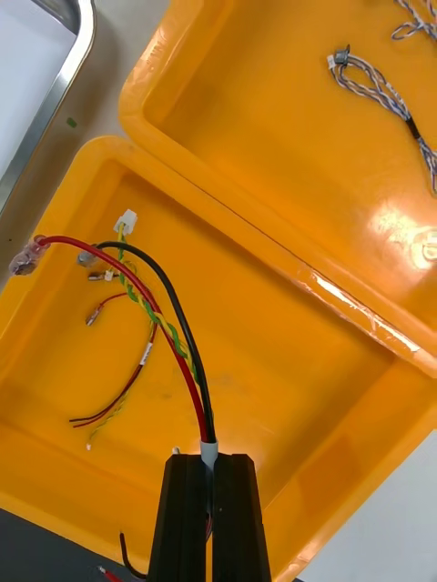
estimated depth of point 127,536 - 33 cm
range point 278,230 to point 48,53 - 22 cm
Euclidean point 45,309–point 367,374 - 31 cm
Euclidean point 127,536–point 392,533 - 30 cm
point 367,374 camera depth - 35 cm
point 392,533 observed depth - 41 cm
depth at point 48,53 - 27 cm
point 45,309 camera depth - 32 cm
